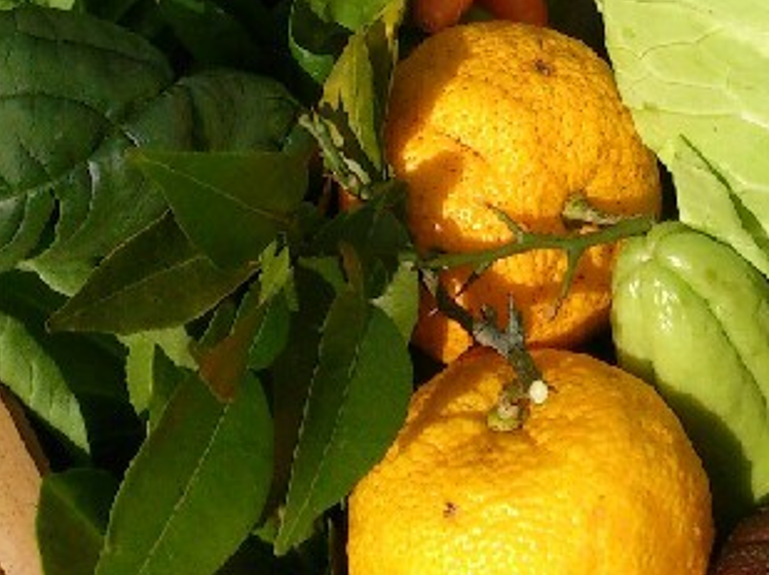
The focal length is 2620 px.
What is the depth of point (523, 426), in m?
0.609
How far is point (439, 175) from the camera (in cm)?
64.3
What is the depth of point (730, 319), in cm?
65.4
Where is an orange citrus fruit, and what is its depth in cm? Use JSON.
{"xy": [513, 168], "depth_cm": 64.5}
